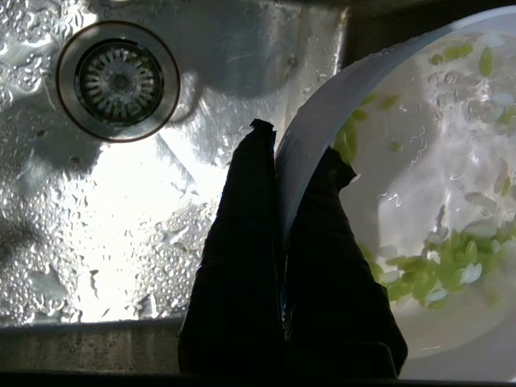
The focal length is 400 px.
**For a two-finger grasp, how wide is the drain located at (117, 74)?**
Around 119 millimeters, I'd say.

**What's the depth to the drain located at (117, 74)?**
Close to 405 millimeters.

